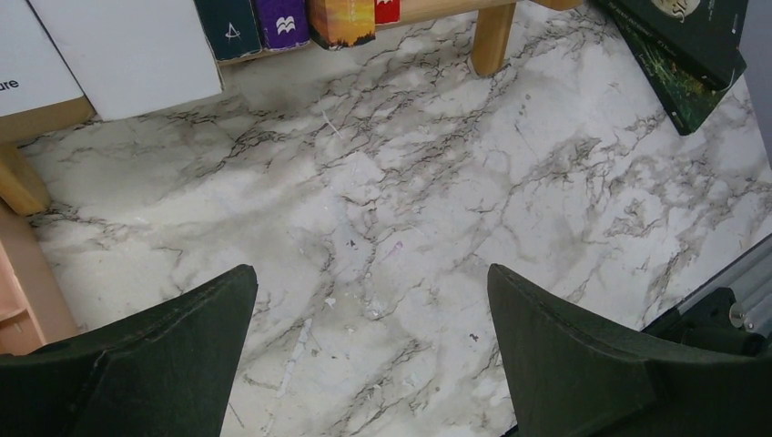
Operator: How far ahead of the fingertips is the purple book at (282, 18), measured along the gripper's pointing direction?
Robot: 9.4 centimeters
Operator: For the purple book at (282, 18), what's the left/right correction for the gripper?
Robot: left by 3.8 centimeters
